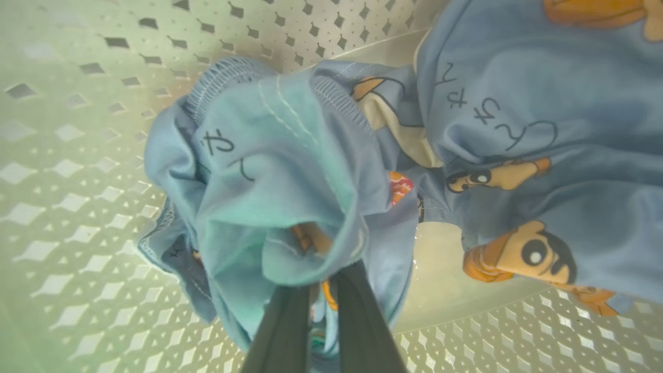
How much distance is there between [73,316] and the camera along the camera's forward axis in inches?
3.40

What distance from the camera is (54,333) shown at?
3.14 inches

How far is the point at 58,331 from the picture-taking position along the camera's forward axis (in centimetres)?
8.1
